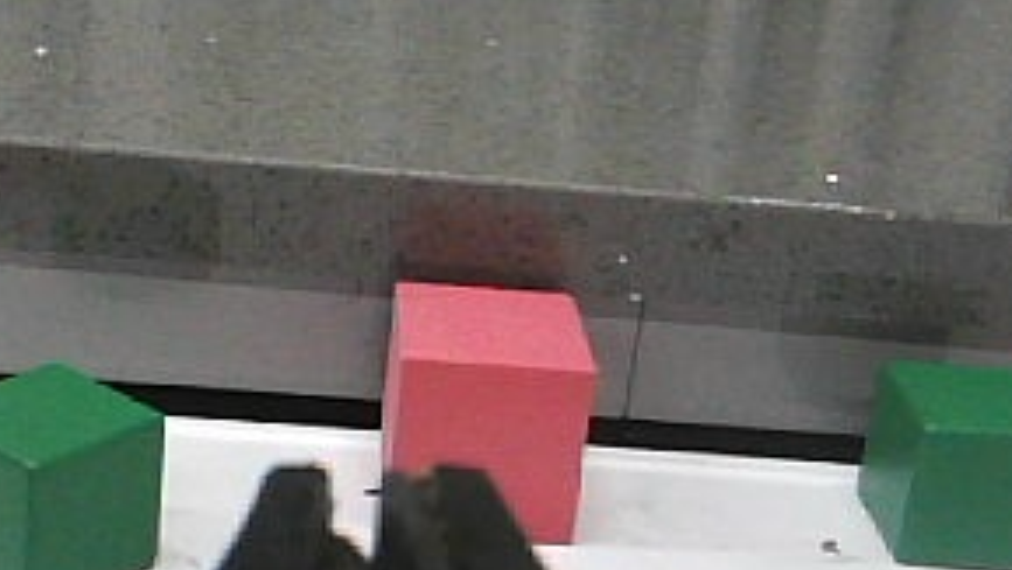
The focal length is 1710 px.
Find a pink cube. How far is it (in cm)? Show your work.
Position in the image: (488, 407)
Edge pixels: (382, 398), (590, 421)
Span in the image = sqrt((590 - 382)^2 + (421 - 398)^2) = 209 px
Physical span ≈ 6.3 cm
Distance from the camera = focal length * physical span / span in the image = 1710 * 6.3 / 209 = 51.5 cm
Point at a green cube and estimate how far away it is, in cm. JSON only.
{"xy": [43, 487], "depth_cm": 45.8}
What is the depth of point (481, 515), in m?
0.115
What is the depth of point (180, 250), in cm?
57.6
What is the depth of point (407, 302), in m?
0.549
